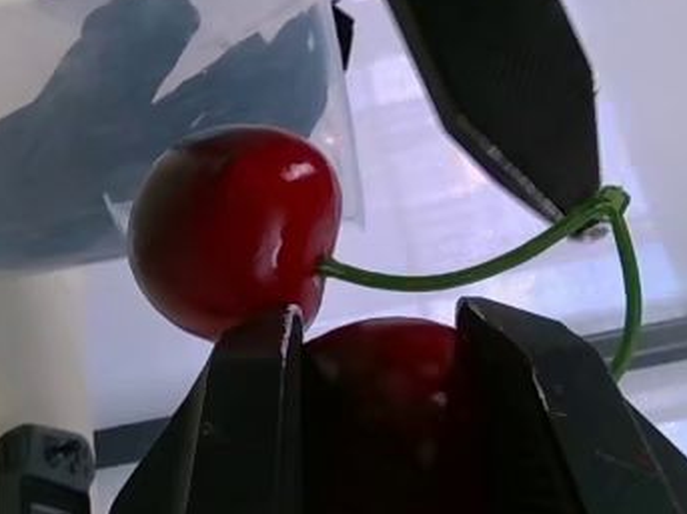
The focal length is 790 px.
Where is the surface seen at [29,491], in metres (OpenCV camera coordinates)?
(-0.189, 0.141, 0.460)

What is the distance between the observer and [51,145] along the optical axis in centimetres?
40.1

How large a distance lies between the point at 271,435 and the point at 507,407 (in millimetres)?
26

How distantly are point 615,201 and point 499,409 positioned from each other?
5.3cm

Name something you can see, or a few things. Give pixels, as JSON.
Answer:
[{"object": "green stem", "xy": [475, 273]}]

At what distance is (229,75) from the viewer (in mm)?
402

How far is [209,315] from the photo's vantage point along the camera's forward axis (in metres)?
0.104

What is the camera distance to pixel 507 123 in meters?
0.128

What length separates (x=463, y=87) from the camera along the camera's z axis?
0.425 feet

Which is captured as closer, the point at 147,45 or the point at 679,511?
the point at 679,511

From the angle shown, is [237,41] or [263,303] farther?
[237,41]

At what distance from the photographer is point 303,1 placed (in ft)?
1.340

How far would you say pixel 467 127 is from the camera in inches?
5.06

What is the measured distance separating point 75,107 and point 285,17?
0.118 meters

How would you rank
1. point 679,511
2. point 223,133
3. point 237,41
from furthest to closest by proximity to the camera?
point 237,41 → point 223,133 → point 679,511

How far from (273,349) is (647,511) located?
0.039m

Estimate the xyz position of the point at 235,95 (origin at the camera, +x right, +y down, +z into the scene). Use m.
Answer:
(-0.056, -0.083, 0.402)

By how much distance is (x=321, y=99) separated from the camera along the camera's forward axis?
0.406 m
